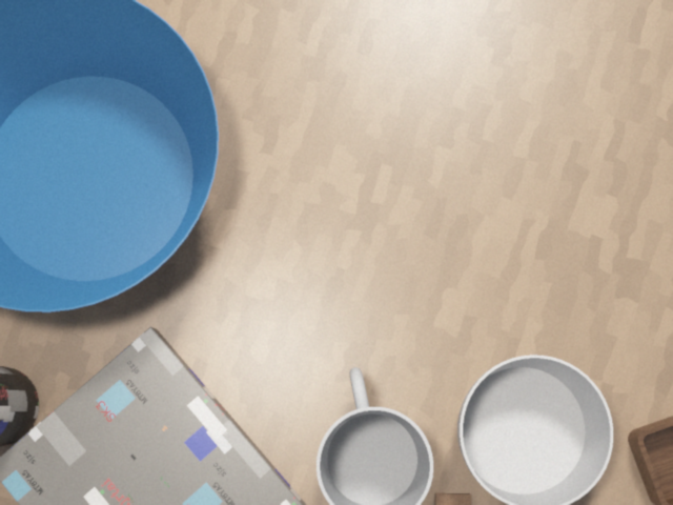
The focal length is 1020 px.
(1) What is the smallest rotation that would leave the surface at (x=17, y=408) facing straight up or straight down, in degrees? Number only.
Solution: 90
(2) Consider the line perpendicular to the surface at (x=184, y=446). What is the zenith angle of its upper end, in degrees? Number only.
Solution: 0
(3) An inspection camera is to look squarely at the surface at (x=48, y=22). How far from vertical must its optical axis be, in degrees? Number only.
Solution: 73
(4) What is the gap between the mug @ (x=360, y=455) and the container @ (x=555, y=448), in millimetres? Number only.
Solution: 26
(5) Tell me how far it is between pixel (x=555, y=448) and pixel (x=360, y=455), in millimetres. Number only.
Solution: 161
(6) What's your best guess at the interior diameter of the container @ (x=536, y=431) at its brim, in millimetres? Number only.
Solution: 113
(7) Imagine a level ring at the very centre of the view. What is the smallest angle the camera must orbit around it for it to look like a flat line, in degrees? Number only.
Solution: 81
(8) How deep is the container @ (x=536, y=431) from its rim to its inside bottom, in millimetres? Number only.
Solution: 66
